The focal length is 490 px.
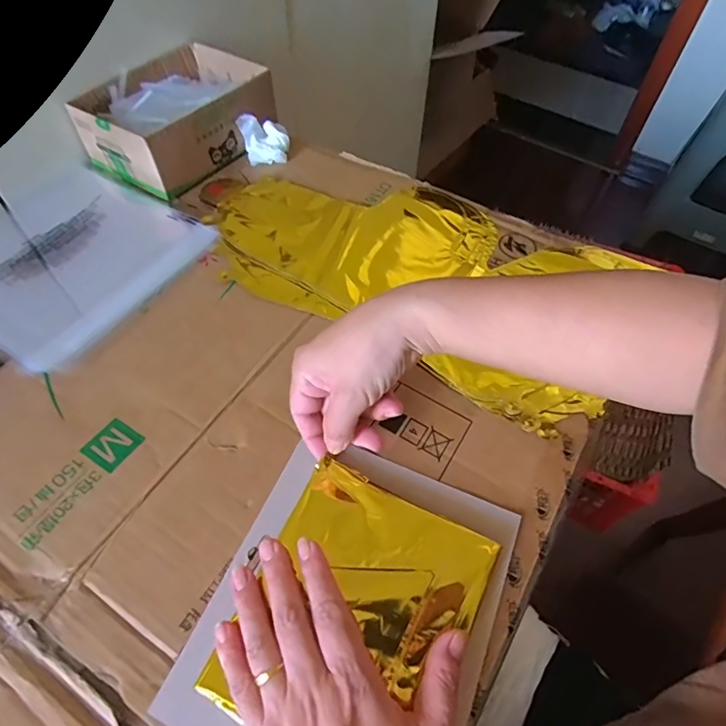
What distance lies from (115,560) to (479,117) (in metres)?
1.808

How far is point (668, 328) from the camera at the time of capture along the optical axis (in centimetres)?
26.1

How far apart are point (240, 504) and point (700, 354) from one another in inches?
11.56

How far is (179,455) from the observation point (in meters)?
0.356

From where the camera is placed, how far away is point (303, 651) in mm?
260

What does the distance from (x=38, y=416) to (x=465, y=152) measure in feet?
5.583

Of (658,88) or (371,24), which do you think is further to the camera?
(658,88)

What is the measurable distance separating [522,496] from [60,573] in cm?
31.1

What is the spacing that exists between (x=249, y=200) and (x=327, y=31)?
1081mm

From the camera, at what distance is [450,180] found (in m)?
1.788

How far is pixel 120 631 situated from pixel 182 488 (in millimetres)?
90

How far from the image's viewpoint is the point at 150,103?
53.5 centimetres

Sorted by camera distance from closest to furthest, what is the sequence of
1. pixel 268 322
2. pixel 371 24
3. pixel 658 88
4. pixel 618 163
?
pixel 268 322, pixel 371 24, pixel 658 88, pixel 618 163

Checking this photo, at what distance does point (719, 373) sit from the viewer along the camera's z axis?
263 millimetres

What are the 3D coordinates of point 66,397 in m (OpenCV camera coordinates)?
(-0.233, 0.027, 0.385)

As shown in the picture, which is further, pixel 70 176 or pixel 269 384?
pixel 70 176

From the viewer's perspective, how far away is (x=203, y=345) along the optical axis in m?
0.414

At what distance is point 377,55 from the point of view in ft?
4.393

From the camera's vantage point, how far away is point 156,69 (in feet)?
1.903

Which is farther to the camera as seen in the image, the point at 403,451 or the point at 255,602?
the point at 403,451

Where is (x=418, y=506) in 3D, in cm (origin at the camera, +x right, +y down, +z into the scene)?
(3.8, 9.8, 33.4)

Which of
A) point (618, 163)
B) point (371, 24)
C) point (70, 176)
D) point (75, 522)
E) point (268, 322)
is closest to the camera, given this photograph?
point (75, 522)

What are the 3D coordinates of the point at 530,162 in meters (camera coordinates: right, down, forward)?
(0.649, -0.778, 1.900)
